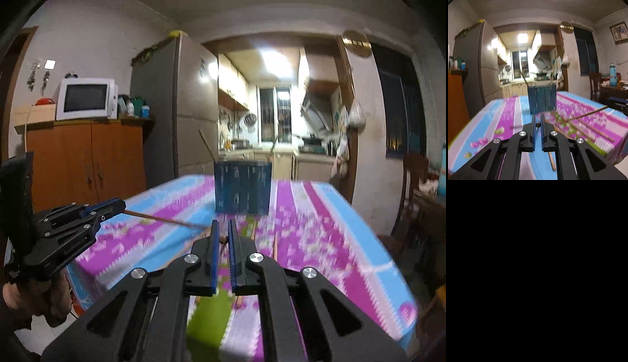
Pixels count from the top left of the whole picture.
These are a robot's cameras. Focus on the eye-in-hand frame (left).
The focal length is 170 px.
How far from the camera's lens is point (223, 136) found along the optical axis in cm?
310.6

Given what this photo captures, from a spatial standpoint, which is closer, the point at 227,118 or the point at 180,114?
the point at 180,114

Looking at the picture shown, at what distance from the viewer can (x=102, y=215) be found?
0.15 metres

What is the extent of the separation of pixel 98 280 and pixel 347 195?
1.82m

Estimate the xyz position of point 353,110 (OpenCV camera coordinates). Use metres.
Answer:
(1.124, -0.639, 1.057)

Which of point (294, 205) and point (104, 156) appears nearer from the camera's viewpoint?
point (294, 205)

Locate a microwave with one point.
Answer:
[86, 99]

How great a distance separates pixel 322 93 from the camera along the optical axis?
174.5 cm

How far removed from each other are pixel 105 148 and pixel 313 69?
6.600 feet

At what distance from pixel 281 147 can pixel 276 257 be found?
3.52m

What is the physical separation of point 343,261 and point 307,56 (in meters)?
2.02

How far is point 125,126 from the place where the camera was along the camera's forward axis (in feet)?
3.00

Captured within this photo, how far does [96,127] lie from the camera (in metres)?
0.71

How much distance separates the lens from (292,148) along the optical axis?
3.21 meters

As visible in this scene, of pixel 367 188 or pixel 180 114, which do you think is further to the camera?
pixel 367 188

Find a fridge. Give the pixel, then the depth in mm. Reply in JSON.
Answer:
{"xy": [173, 112], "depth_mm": 1014}

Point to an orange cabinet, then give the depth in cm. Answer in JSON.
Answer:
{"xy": [84, 164], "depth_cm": 67.5}

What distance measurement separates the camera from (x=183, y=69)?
968 mm

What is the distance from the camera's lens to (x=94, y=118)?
2.245ft

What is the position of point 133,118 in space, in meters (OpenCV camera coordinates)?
(-0.569, -0.418, 0.912)
